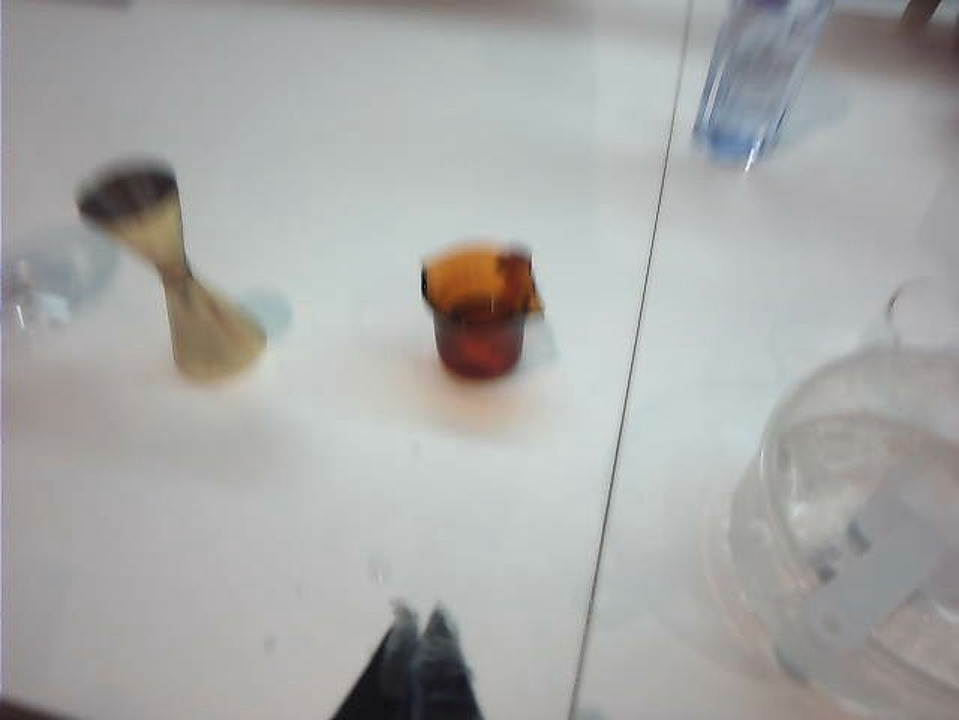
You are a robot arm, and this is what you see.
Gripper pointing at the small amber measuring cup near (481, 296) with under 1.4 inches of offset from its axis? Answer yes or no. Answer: No.
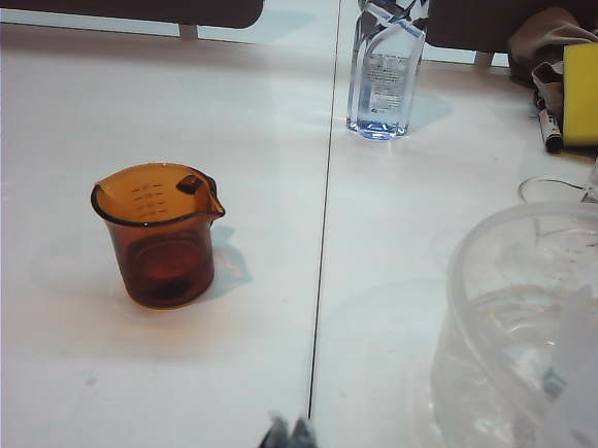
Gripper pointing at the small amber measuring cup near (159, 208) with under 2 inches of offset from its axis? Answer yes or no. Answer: No.
